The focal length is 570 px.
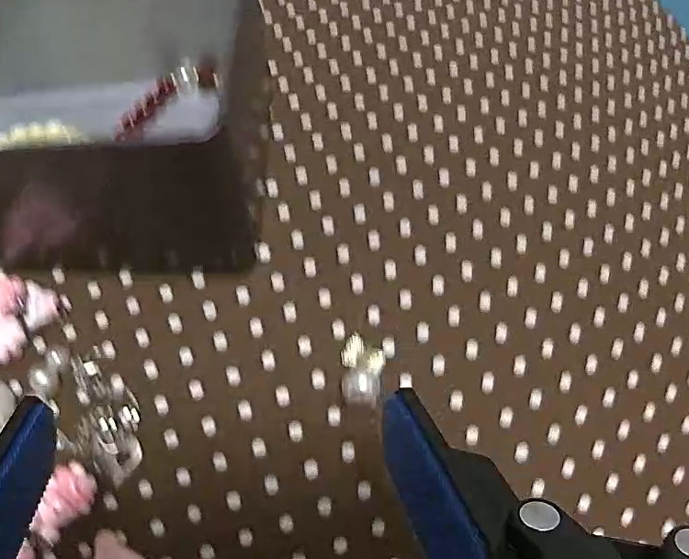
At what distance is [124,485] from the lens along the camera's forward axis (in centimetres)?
15.3

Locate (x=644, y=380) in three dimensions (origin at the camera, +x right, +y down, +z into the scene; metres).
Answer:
(0.104, 0.033, 0.172)

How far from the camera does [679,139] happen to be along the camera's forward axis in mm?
223

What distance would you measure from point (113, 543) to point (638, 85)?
28.5 cm

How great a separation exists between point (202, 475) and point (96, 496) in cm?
3.4

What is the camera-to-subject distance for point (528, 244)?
0.641 ft

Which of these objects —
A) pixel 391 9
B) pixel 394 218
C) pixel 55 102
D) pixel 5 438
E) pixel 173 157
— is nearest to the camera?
pixel 5 438

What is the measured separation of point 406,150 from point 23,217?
14.0cm

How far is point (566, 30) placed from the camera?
0.833ft

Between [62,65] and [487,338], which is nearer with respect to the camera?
[487,338]

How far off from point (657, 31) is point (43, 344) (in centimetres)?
33.5

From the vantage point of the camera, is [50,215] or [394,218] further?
[394,218]

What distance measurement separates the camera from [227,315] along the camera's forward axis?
18.1 cm

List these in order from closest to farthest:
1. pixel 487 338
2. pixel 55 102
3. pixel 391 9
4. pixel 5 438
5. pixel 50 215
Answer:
pixel 5 438 → pixel 50 215 → pixel 487 338 → pixel 55 102 → pixel 391 9

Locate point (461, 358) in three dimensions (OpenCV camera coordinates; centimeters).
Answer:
(3.7, 2.4, 17.6)

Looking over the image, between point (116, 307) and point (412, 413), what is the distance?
4.60 inches

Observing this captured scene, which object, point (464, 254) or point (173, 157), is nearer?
point (173, 157)

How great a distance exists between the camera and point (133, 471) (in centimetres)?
15.5

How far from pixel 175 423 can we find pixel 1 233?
0.086 meters

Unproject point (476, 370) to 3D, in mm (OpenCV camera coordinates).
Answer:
(42, 28, 174)

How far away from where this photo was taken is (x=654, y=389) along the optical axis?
6.70 inches

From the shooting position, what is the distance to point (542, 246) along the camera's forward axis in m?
0.195

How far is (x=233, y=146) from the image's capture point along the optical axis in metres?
0.143
